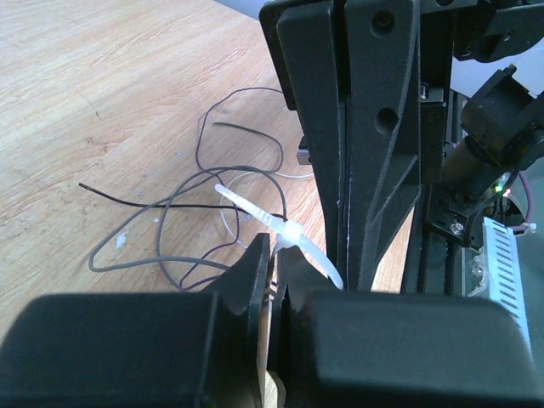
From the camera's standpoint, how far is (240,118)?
1.423 ft

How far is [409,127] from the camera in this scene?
0.145 m

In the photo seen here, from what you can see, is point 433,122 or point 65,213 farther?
point 65,213

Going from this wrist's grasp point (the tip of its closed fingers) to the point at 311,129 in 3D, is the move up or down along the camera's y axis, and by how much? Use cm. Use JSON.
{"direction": "up", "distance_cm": 4.9}

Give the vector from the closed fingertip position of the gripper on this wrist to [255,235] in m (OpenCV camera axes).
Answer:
(-0.010, 0.011, 0.174)

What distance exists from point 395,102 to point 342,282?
72 mm

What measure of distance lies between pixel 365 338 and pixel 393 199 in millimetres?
145

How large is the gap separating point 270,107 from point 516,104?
28.6 cm

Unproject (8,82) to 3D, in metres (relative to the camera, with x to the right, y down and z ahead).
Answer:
(-0.297, -0.137, 0.369)

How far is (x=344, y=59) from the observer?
0.125 m

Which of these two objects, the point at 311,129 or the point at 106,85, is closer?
the point at 311,129

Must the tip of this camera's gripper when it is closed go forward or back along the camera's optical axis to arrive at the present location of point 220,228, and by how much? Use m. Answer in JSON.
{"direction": "forward", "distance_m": 0.168}

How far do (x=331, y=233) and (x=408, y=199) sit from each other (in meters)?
0.055

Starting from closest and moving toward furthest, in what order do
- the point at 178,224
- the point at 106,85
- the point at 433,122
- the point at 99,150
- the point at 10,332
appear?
the point at 10,332, the point at 433,122, the point at 178,224, the point at 99,150, the point at 106,85

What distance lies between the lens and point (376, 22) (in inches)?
4.43

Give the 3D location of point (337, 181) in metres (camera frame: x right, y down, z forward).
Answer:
(0.026, -0.009, 0.135)

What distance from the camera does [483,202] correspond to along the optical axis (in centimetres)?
41.6

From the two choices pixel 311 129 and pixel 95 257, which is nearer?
pixel 311 129

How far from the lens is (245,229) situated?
32.3cm

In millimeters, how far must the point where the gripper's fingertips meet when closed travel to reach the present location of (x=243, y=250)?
162

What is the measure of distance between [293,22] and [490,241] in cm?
39.2

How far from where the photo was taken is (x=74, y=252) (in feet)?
0.875

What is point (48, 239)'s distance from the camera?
26.8 centimetres

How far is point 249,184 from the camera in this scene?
0.363 meters

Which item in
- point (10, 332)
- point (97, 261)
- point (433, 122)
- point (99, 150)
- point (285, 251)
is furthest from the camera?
point (99, 150)

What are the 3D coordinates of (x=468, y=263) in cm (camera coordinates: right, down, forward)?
(21.7, 6.5, 36.4)

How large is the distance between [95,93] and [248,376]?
42.5 cm
